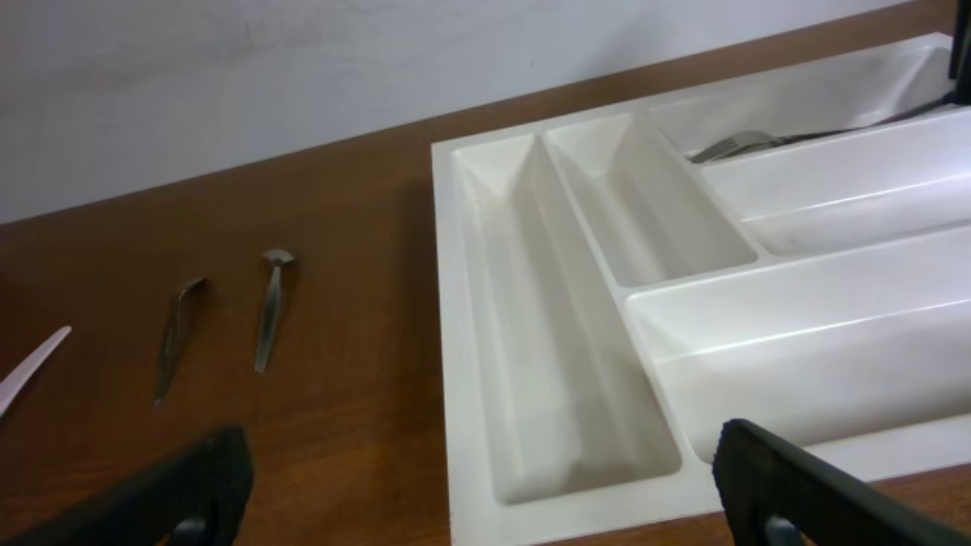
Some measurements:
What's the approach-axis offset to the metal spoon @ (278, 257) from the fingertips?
It's 11.9 in.
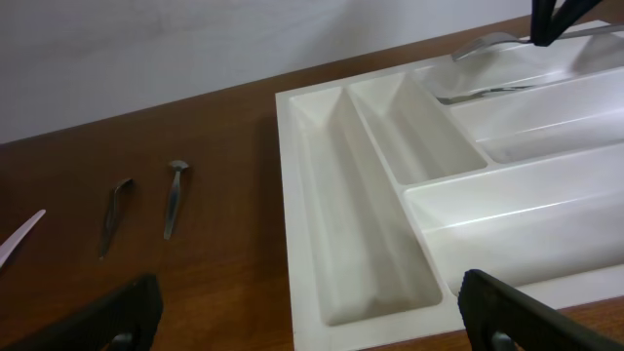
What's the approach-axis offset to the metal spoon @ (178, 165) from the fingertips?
It's 12.5 in.
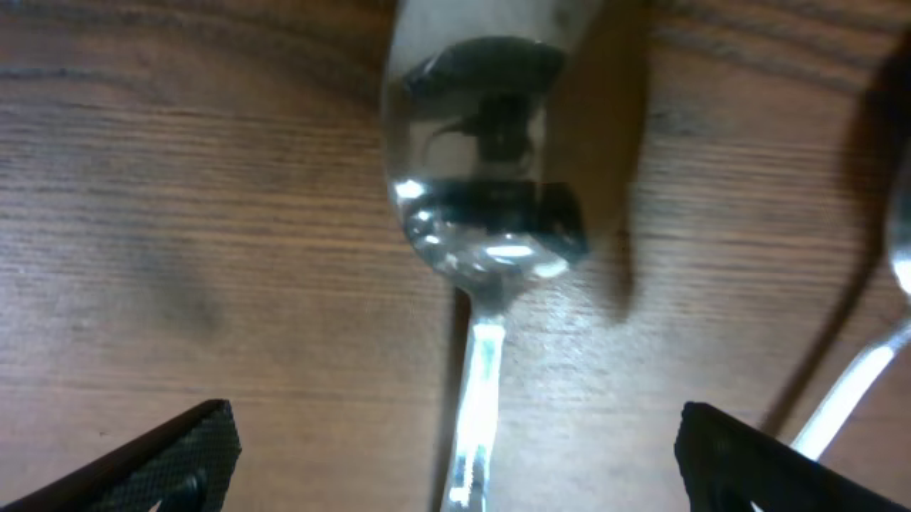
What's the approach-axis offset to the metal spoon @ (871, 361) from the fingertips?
It's 1.0 in.
